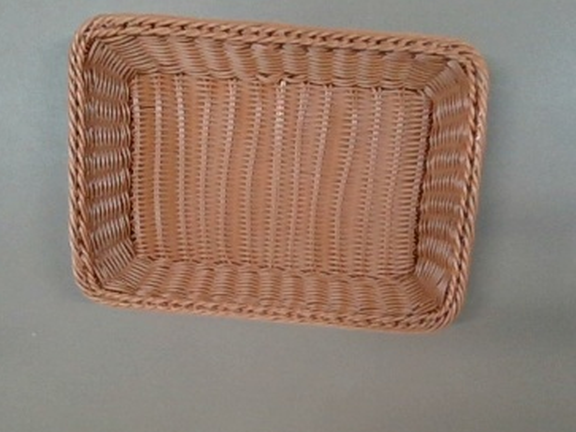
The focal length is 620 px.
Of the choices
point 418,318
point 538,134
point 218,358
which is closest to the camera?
point 418,318

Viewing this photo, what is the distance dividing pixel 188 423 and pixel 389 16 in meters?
0.436

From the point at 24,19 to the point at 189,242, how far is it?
0.250m

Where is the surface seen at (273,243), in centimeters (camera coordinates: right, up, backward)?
(-1.4, -2.8, -59.1)

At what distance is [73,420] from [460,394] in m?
0.397

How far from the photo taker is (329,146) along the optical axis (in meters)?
0.578

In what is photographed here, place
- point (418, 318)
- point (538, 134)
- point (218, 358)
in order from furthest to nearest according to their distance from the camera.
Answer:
point (218, 358) > point (538, 134) > point (418, 318)

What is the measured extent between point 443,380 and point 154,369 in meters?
0.289

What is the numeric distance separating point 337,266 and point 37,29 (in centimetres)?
35.1

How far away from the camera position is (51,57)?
0.587 meters

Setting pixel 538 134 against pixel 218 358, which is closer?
pixel 538 134

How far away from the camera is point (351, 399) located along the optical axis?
0.601 m

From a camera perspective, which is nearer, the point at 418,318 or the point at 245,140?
the point at 418,318

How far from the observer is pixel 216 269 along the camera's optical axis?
0.591m

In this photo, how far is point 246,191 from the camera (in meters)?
0.586

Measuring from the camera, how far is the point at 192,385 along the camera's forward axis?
61.0 cm

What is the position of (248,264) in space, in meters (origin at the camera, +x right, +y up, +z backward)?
(-0.038, -0.048, -0.594)

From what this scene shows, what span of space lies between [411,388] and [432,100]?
0.276 meters

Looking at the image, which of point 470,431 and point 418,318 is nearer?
point 418,318

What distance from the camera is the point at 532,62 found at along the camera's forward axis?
22.12 inches

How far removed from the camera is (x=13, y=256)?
0.607 meters

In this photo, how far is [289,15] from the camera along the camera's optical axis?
0.571 metres

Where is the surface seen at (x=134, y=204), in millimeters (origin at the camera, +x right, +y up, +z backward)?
(-146, 10, -594)
